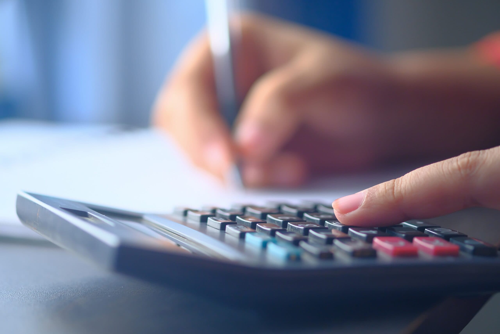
From where the picture was taken, the blue calculator key near 284,251 is about 19 cm away.
